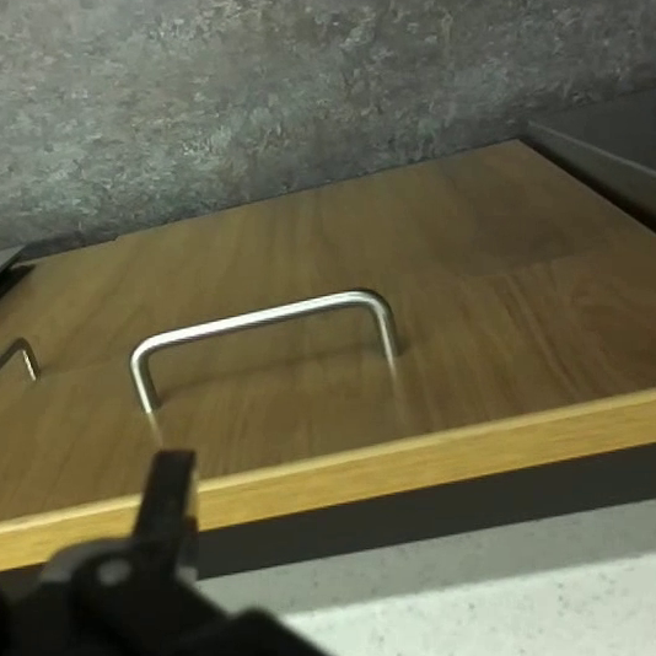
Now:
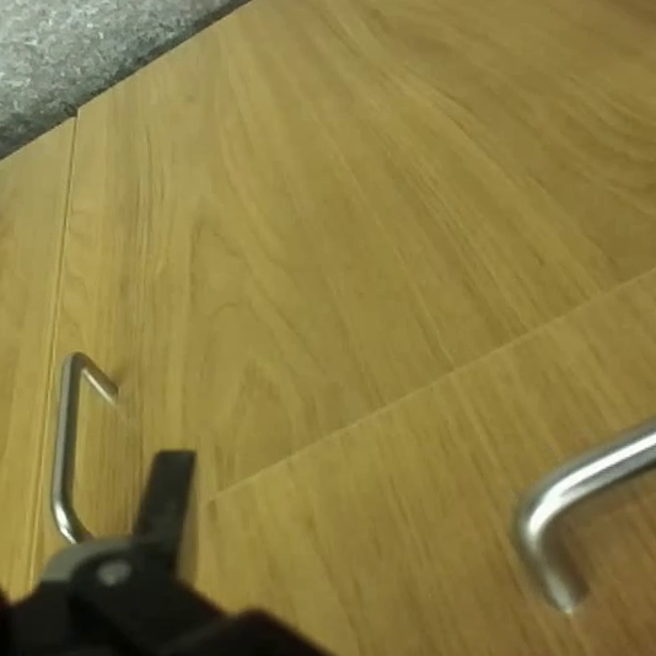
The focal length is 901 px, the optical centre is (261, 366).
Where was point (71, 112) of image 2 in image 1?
[113, 238]
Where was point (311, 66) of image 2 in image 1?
[264, 243]
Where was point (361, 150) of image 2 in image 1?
[254, 289]
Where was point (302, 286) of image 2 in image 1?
hidden
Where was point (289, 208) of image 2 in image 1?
[195, 309]
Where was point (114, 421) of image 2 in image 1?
[27, 389]
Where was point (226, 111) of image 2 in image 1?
[201, 256]
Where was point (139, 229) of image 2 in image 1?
[107, 305]
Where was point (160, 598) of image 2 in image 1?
on the gripper
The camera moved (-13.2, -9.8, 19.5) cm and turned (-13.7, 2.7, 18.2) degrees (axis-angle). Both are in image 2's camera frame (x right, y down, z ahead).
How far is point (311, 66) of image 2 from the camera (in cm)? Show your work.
Match in image 1: (264, 243)
Lens distortion: small
With the camera's turn undone = (264, 243) rotated by (13.7, -2.7, -18.2) degrees = (144, 28)
Disparity in x = 144 - 311 = -167 px
Pixels from centre = 144 - 261 = -117 px
Depth = (focal length · move right - pixels from centre · move ahead) / disparity = (901 · (-13.2) - (-117) · 19.5) / (-167) = (-11893.2 - (-2281.5)) / (-167) = -9611.7 / (-167) = 57.6 cm
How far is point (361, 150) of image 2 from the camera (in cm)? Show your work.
Match in image 1: (254, 289)
Lens distortion: small
With the camera's turn undone = (254, 289) rotated by (13.7, -2.7, -18.2) degrees = (150, 80)
Disparity in x = 150 - 361 = -211 px
Pixels from centre = 150 - 261 = -111 px
Depth = (focal length · move right - pixels from centre · move ahead) / disparity = (901 · (-13.2) - (-111) · 19.5) / (-211) = (-11893.2 - (-2164.5)) / (-211) = -9728.7 / (-211) = 46.1 cm
